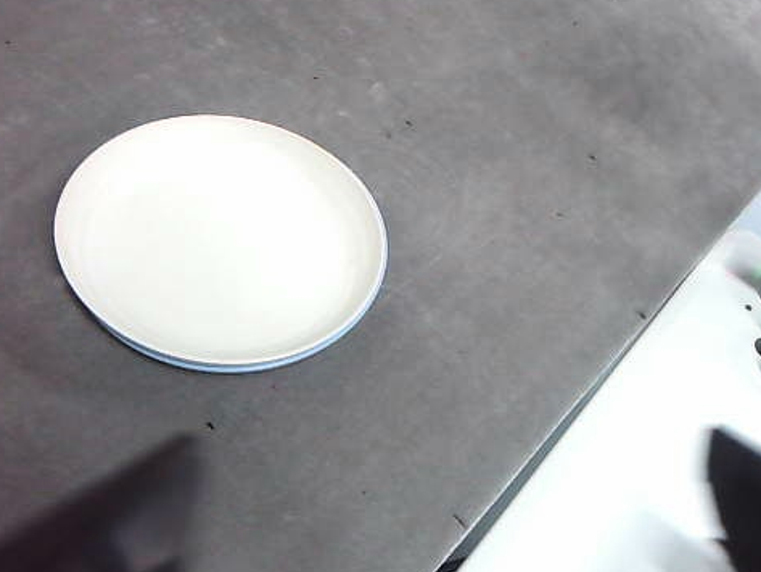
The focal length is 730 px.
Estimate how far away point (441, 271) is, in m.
0.537
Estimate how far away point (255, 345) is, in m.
0.464
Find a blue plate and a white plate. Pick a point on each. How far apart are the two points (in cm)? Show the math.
Blue plate: at (349, 326), depth: about 48.3 cm
White plate: at (218, 239), depth: about 50.1 cm
Offset across the image: about 10.9 cm
Depth offset = 50.1 - 48.3 = 1.8 cm
Total distance = sqrt(offset across the image^2 + depth offset^2) = sqrt(10.9^2 + 1.8^2) = 11.0 cm
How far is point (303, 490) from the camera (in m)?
0.428
